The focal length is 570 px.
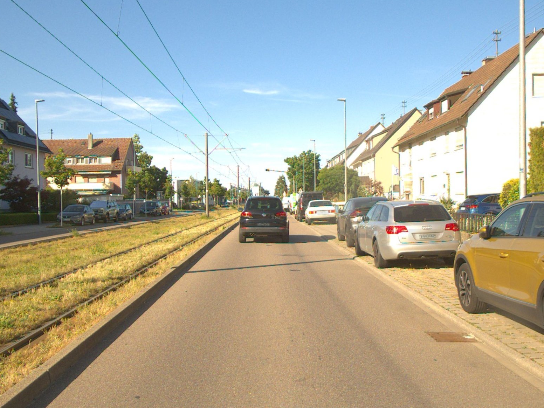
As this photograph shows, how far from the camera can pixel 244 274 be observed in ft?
39.1

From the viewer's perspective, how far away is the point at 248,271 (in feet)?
39.9

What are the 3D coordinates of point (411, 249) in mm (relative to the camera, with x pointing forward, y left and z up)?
(11889, -2934, -913)

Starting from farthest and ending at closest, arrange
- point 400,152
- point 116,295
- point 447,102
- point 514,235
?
point 400,152
point 447,102
point 116,295
point 514,235

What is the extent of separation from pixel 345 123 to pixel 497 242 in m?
36.7

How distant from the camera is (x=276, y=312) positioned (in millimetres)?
7834

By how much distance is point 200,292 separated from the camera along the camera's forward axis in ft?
30.7

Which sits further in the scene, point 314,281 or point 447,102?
point 447,102

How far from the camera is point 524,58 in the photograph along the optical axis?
13.0 meters

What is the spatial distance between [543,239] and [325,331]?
2.60m

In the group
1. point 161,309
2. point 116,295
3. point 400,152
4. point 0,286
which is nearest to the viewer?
point 161,309

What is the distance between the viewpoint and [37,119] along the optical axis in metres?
41.1

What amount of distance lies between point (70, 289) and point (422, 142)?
1506 inches

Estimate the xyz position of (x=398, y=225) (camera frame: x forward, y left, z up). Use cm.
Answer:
(1204, -270, -43)

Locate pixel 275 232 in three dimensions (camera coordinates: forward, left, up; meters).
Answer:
(19.77, -0.10, -0.96)

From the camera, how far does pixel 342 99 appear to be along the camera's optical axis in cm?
4253

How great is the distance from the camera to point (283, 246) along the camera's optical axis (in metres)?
18.9

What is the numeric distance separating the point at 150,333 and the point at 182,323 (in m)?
0.51

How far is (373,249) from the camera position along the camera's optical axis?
13315 millimetres

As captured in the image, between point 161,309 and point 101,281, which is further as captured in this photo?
point 101,281

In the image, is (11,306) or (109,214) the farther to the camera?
(109,214)

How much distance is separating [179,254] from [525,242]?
10.9m

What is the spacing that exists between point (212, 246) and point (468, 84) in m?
29.1
